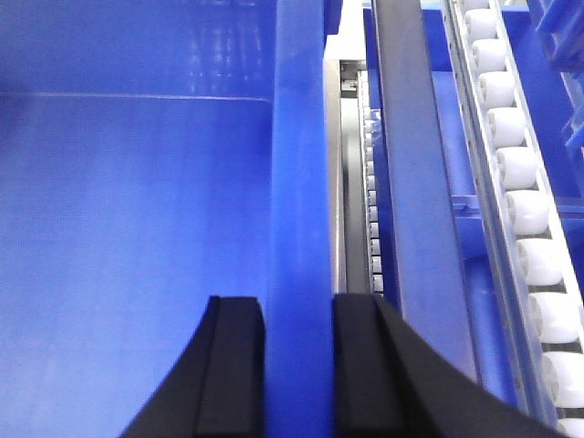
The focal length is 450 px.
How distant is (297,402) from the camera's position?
9.4 cm

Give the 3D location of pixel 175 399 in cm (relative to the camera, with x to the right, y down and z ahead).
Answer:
(-1.9, 3.3, 7.6)

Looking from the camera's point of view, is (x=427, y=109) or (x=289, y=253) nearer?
(x=289, y=253)

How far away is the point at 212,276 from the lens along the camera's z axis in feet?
0.93

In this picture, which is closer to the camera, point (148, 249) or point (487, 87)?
point (148, 249)

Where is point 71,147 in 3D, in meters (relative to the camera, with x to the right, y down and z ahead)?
(-0.151, -0.040, 0.313)

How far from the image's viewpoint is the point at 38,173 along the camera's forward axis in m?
0.31

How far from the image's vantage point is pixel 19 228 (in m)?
0.30

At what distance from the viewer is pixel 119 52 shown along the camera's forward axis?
0.986 ft

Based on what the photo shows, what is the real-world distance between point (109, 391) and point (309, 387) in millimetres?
197

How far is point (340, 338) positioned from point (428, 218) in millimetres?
197

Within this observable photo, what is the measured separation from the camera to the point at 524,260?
0.993ft

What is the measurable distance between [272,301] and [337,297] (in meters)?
0.02

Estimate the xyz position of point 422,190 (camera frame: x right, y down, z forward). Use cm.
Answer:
(8.4, -1.0, 28.8)

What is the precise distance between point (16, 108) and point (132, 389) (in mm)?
223

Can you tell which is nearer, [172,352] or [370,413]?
[370,413]

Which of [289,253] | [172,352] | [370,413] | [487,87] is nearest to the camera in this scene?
[370,413]

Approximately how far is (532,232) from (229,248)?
0.21 meters

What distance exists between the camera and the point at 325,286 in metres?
0.12

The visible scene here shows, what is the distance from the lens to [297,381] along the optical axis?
0.10 m

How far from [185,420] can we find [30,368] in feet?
0.80

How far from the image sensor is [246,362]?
86 millimetres

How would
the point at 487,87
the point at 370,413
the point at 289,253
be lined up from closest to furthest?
the point at 370,413
the point at 289,253
the point at 487,87
